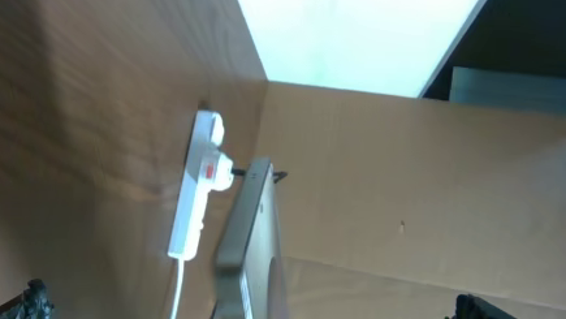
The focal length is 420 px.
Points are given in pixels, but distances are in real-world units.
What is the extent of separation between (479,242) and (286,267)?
1.367ft

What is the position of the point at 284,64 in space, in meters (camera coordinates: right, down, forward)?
(0.002, -0.214, 0.960)

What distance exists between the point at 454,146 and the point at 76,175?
0.84m

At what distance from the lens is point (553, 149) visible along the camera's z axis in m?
0.94

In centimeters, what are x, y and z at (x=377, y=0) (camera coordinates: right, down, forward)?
(14.5, -24.3, 66.0)

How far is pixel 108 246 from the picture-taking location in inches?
16.14

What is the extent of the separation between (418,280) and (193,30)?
69.4 cm

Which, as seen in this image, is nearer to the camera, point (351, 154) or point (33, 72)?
point (33, 72)

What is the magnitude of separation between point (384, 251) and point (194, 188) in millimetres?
517

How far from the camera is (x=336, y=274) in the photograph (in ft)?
3.07

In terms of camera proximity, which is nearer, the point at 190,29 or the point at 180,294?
the point at 190,29

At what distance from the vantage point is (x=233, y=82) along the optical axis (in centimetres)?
76.8

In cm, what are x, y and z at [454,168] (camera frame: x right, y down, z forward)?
(38.0, 2.1, 95.5)

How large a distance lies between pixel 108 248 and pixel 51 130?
15.4 centimetres

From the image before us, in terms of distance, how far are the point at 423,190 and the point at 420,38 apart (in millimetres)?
352

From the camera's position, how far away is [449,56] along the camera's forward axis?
83.4 centimetres

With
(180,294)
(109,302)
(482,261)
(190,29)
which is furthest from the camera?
(482,261)

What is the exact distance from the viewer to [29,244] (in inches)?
11.62

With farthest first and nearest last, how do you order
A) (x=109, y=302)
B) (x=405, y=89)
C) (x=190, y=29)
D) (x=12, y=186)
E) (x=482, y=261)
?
(x=405, y=89) > (x=482, y=261) > (x=190, y=29) > (x=109, y=302) > (x=12, y=186)

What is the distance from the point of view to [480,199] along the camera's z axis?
3.058 ft

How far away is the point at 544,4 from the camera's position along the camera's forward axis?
66.8 cm

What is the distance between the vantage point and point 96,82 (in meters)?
0.35

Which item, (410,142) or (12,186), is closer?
(12,186)
